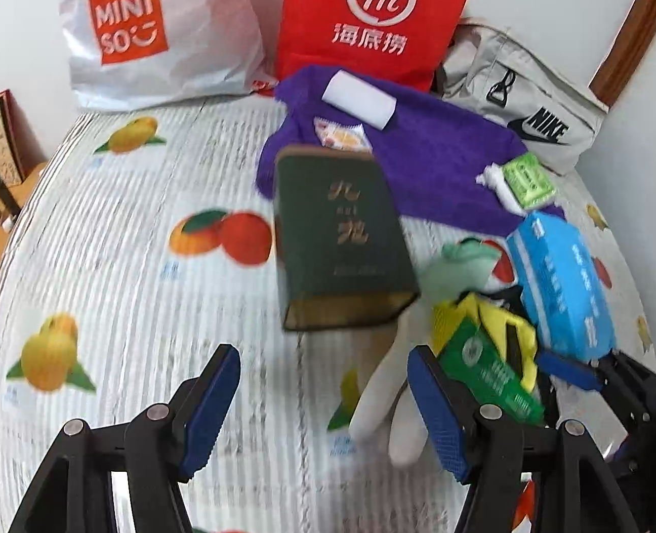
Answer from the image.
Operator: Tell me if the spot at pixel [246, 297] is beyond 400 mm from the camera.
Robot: nope
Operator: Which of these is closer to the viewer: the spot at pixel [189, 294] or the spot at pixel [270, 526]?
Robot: Going with the spot at pixel [270, 526].
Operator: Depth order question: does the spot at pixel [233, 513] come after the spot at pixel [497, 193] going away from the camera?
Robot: nope
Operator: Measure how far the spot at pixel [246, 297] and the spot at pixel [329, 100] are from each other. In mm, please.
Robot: They're about 245 mm apart.
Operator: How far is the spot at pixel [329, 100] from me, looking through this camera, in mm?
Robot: It's about 321 mm away.
